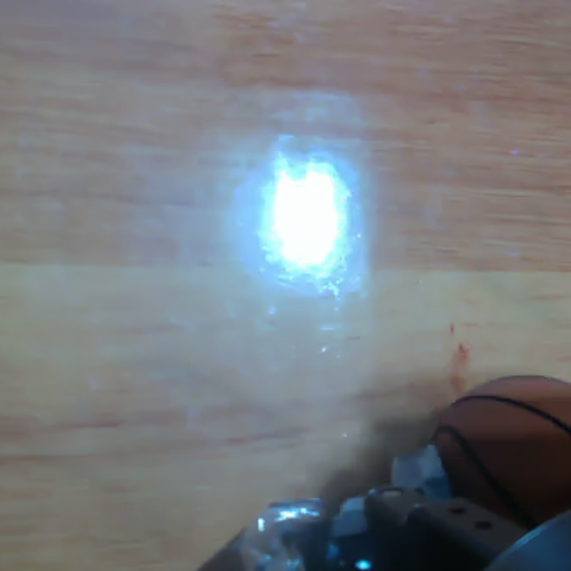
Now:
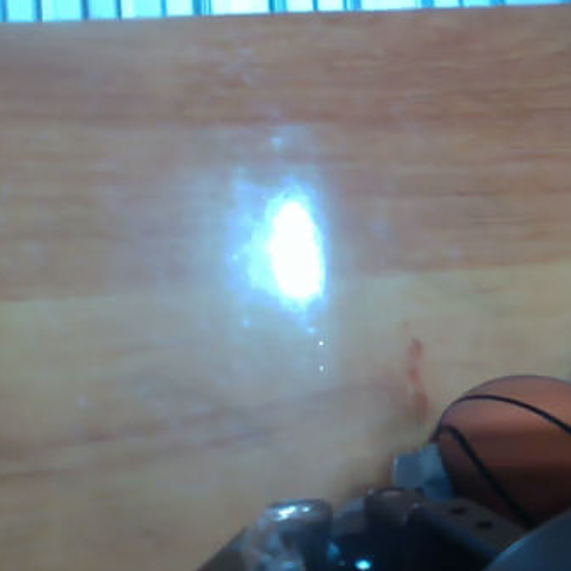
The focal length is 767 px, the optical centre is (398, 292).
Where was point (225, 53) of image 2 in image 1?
[277, 7]
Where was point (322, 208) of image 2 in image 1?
[370, 190]
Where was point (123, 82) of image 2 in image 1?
[161, 30]
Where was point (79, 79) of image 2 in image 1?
[112, 22]
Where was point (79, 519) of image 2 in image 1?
[78, 509]
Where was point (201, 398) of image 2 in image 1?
[221, 389]
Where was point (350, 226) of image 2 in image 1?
[400, 213]
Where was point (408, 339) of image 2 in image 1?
[454, 344]
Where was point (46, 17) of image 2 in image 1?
out of view
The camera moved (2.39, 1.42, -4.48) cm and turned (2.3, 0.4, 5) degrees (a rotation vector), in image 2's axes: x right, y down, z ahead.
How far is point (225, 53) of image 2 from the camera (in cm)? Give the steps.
In image 1: (277, 7)
Lens distortion: small
Corrected for the turn = (277, 7) rotated by (-2.3, -0.4, -5) degrees = (250, 53)
Shift in x = 250 − 225 = 25 px
Pixels from centre = 250 − 398 = -148 px
Depth = (focal length × move right − pixels from centre × move ahead) ÷ shift = (767 × 2.39 − (-148) × (-4.48)) ÷ 25 = (1833.13 − 663.04) ÷ 25 = 1170.09 ÷ 25 = 46.8 cm
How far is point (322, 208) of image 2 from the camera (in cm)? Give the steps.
In image 1: (370, 190)
Lens distortion: small
Corrected for the turn = (370, 190) rotated by (-2.3, -0.4, -5) degrees = (357, 224)
Shift in x = 357 − 322 = 35 px
Pixels from centre = 357 − 398 = -41 px
Depth = (focal length × move right − pixels from centre × move ahead) ÷ shift = (767 × 2.39 − (-41) × (-4.48)) ÷ 35 = (1833.13 − 183.68) ÷ 35 = 1649.45 ÷ 35 = 47.1 cm
